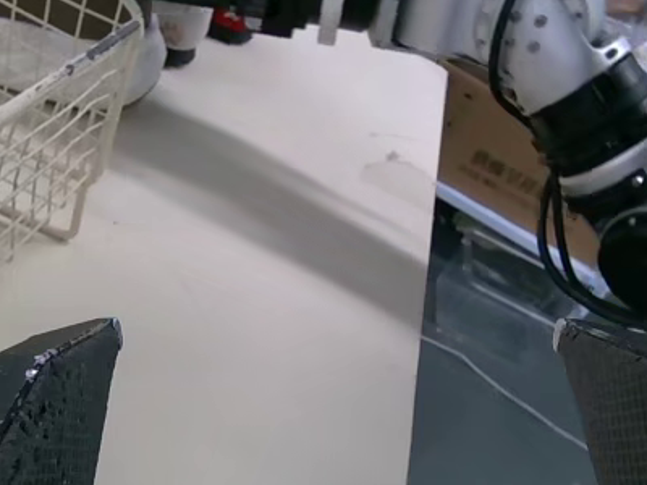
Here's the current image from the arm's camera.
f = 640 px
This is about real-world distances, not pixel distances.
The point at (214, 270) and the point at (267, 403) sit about 7.8 centimetres from each other.
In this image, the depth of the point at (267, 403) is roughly 26.9 centimetres.
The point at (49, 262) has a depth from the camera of 27.2 centimetres.
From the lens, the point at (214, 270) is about 31.6 centimetres away.
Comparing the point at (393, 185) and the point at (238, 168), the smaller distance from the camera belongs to the point at (238, 168).
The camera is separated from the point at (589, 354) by 9.3 centimetres.
